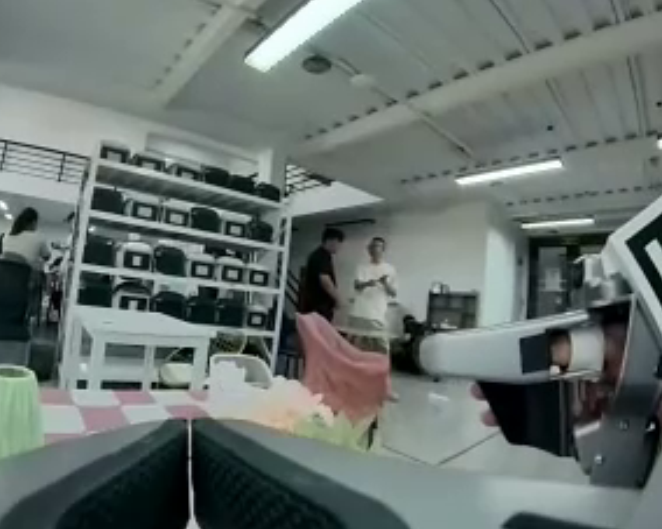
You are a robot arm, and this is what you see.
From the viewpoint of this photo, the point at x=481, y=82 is 2.9 metres away.
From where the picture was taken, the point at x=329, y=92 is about 3.2 metres away.
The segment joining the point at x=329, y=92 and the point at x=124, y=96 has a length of 2.0 metres.
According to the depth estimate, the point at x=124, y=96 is 2.7 metres from the camera.
